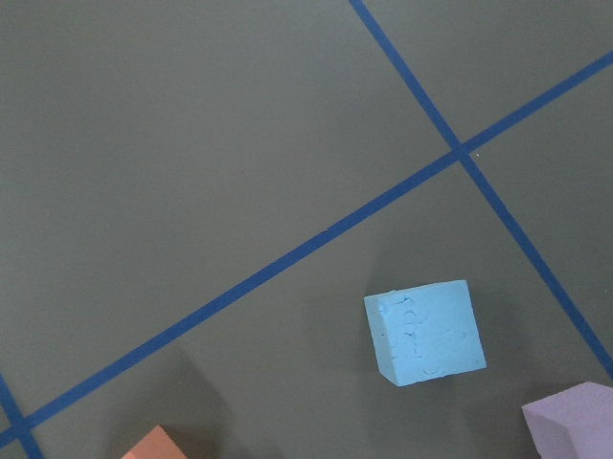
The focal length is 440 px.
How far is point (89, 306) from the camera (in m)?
0.340
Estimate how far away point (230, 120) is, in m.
0.367
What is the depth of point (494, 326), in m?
0.351
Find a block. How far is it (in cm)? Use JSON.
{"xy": [424, 332], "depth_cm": 28.8}
